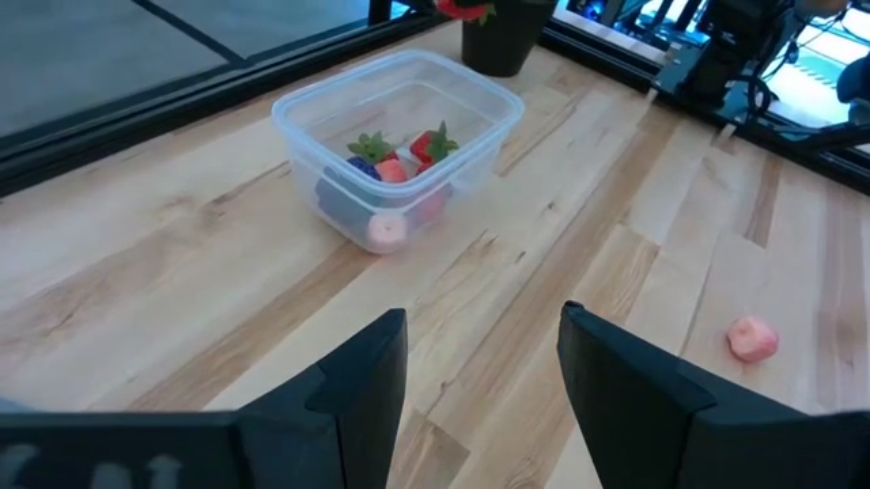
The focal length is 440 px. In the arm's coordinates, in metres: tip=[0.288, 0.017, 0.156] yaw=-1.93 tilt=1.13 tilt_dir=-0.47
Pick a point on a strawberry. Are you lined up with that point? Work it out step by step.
Strawberry: pixel (390, 170)
Spot straight below the gripper: below the image
Error right in the image ≈ -0.021 m
Error up in the image ≈ 0.232 m
Image right, in the arm's axes = (cos(yaw), sin(yaw)) = (cos(-1.93), sin(-1.93)) = (-0.352, -0.936)
Image up, in the arm's axes = (-sin(yaw), cos(yaw)) = (0.936, -0.352)
Move = error right * image right + error up * image up = -0.021 * (-0.352, -0.936) + 0.232 * (0.936, -0.352) = (0.225, -0.062) m
Target = tip + move = (0.288, 0.017) + (0.225, -0.062) = (0.513, -0.045) m
Distance to move = sqrt(0.225^2 + (-0.062)^2) = 0.233 m
Lined up (within 0.02 m)? 0.233 >= 0.02, so no
